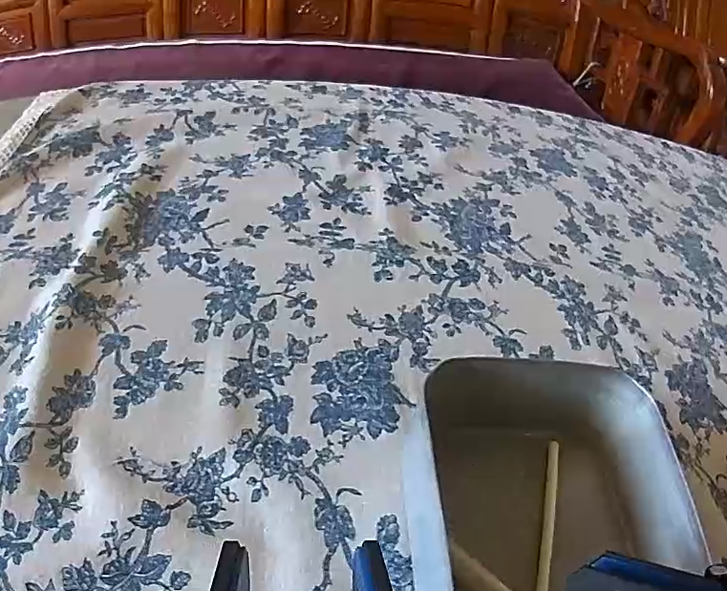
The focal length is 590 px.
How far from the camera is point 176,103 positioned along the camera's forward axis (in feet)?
1.908

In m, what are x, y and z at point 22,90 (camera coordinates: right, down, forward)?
(-0.608, -0.415, 0.916)

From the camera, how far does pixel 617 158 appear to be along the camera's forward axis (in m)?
0.633

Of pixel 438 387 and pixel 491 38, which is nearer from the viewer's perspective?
pixel 438 387

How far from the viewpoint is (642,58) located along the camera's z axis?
3.145 ft

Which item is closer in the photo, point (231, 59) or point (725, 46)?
point (231, 59)

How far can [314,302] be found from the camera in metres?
0.362

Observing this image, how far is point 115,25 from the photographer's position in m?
1.133

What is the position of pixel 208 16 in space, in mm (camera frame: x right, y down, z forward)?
(-315, -627, 1160)

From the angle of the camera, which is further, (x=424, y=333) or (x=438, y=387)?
(x=424, y=333)

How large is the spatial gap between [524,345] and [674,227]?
290 mm

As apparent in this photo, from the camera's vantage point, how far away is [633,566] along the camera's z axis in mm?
171

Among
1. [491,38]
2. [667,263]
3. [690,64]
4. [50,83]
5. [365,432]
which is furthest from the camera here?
[491,38]

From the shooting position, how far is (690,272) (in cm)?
47.0

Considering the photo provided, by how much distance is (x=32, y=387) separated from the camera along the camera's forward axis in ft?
0.909

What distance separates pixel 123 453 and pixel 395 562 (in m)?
0.140

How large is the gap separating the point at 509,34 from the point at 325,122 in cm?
88.3

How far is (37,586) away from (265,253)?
0.251 meters

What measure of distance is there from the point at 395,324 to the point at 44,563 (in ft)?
0.775

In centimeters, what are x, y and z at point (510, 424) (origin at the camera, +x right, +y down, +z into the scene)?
(7.7, 6.4, 29.4)

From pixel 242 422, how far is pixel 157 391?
0.166 feet

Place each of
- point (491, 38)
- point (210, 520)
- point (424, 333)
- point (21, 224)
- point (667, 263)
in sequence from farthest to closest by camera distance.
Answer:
point (491, 38), point (667, 263), point (21, 224), point (424, 333), point (210, 520)

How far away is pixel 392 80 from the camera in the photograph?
3.349 ft
